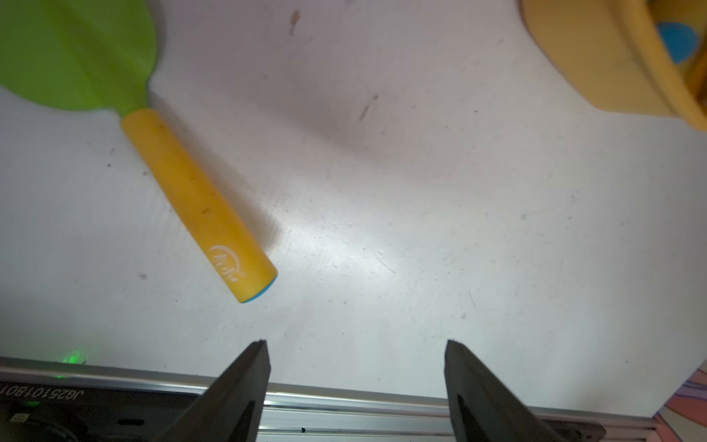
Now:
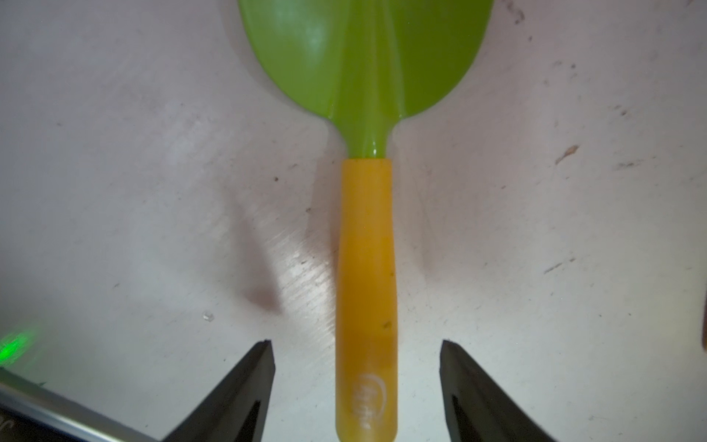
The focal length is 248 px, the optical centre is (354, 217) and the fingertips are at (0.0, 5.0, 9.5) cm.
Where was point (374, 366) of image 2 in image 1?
[212, 239]
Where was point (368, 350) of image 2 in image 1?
[202, 232]
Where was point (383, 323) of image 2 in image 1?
[202, 210]
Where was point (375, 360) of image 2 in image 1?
[210, 235]
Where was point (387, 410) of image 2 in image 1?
[244, 264]
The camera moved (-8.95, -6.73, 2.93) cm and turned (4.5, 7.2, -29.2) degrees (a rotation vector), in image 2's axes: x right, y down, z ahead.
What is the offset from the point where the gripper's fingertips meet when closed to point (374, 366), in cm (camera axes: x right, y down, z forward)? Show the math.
Match in image 1: (212, 239)
Lens distortion: small
With the camera's turn undone = (212, 239) rotated by (-4.5, -7.2, 29.2) degrees = (172, 174)
Parallax in x = 172 - 374 = -202 px
Pixels from centre = 172 - 354 = -182 px
Depth = (focal length * move right - pixels from centre * move ahead) / parallax = (248 * (-8.95) - (-182) * 2.93) / (-202) = (-2219.6 - (-533.26)) / (-202) = -1686.34 / (-202) = 8.3 cm
Right of the camera: about 0.7 cm
Down from the camera: about 4.7 cm
From the fingertips = (right, down, depth) - fingertips = (0.7, 4.7, 8.3) - (0.0, 5.0, 9.5) = (0.7, -0.3, -1.2) cm
Would closing now pinch that exact spot? yes
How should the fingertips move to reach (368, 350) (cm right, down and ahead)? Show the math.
Match in image 1: (202, 232)
Lens distortion: small
With the camera's turn undone = (202, 232) rotated by (-4.5, -7.2, 29.2) degrees = (166, 162)
Parallax in x = 166 - 368 = -202 px
Pixels from centre = 166 - 354 = -188 px
Depth = (focal length * move right - pixels from centre * move ahead) / parallax = (248 * (-8.95) - (-188) * 2.93) / (-202) = (-2219.6 - (-550.84)) / (-202) = -1668.76 / (-202) = 8.3 cm
Right of the camera: about 0.5 cm
Down from the camera: about 4.2 cm
From the fingertips = (right, down, depth) - fingertips = (0.5, 4.2, 8.3) - (0.0, 5.0, 9.5) = (0.5, -0.8, -1.2) cm
Would closing now pinch that exact spot? maybe
